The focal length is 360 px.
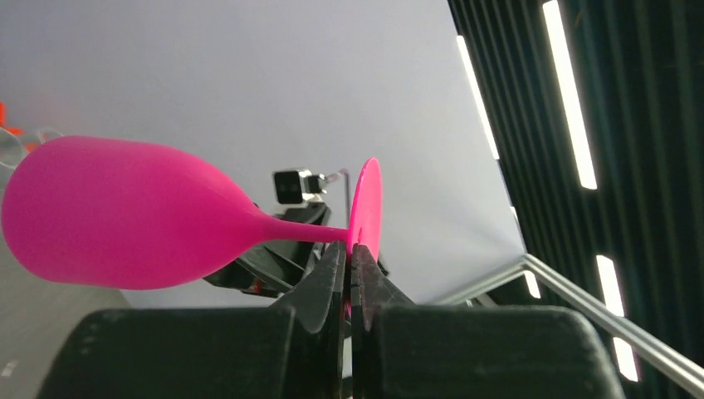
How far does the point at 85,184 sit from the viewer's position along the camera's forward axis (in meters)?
0.148

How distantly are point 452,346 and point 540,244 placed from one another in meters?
3.658

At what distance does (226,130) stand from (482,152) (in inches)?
23.89

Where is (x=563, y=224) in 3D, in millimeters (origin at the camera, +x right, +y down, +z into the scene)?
(1677, 189, 2826)

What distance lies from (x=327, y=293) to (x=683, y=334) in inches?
119.85

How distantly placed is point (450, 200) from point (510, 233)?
0.676 ft

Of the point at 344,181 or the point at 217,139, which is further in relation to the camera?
the point at 344,181

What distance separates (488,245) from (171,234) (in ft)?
3.018

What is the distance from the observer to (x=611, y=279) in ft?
8.435

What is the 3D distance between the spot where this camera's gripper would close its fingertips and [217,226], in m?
0.059

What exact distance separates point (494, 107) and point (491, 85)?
19.6 centimetres

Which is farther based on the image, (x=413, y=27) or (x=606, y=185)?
(x=606, y=185)

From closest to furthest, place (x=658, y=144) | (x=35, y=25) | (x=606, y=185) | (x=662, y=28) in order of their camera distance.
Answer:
(x=35, y=25) < (x=662, y=28) < (x=658, y=144) < (x=606, y=185)

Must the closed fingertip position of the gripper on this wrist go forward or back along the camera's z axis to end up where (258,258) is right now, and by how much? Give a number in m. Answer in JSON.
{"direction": "forward", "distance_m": 0.163}

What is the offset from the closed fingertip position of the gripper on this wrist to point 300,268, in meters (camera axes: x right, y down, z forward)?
(-0.046, 0.048, 0.196)

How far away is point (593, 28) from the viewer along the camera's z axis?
193.0 cm

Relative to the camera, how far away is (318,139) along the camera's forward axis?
810mm

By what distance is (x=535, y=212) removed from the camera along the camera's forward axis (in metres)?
3.108

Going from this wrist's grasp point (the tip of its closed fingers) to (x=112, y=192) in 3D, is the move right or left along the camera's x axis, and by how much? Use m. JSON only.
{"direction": "left", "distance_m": 0.097}

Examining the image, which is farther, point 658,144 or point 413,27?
point 658,144

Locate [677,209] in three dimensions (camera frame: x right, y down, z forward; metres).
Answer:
(1.752, 0.052, 1.912)

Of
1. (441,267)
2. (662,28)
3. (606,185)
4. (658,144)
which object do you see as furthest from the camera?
(606,185)

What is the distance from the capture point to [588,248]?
267.4cm

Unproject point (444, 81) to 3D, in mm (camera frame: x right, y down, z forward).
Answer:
(214, -275, 825)

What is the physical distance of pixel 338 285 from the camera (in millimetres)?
95

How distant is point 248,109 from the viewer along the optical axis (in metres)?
0.770

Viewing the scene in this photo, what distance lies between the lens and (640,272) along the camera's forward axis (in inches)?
90.47
